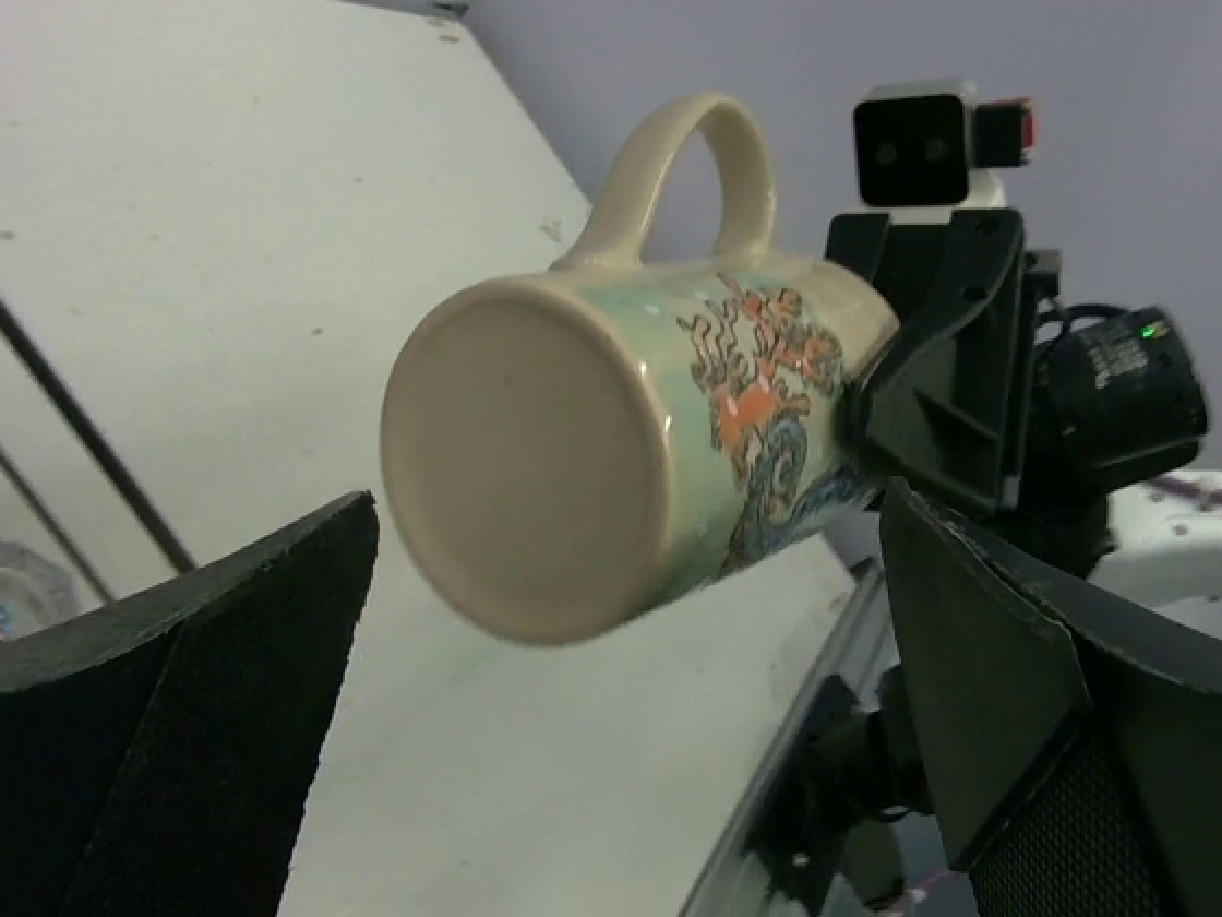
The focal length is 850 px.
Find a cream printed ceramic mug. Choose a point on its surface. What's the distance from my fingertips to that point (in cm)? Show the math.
Where the fingertips would meet: at (625, 540), depth ≈ 14.8 cm
Cream printed ceramic mug: at (607, 424), depth ≈ 16.1 cm
Ahead = object depth − fingertip depth = 16.1 − 14.8 = 1.3 cm
Right of the fingertips ≈ -0.4 cm
Down from the fingertips ≈ -2.0 cm
Total distance = √(ahead² + right² + down²) = √(1.3² + (-0.4)² + (-2.0)²) = 2.4 cm
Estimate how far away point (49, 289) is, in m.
0.409
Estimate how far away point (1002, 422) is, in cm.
26.4
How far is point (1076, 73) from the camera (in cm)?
71.1
